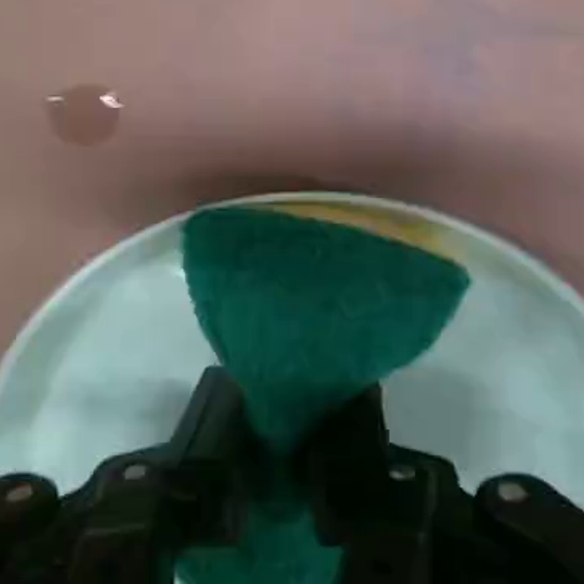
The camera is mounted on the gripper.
Looking at this photo's reflection in a mirror, which side of the picture is the droplet near column 84, row 110 on, left or right?
Answer: right
If I want a cropped picture showing the droplet near column 84, row 110 without the sponge near column 312, row 306, should I cut from the left or right side?
Answer: right
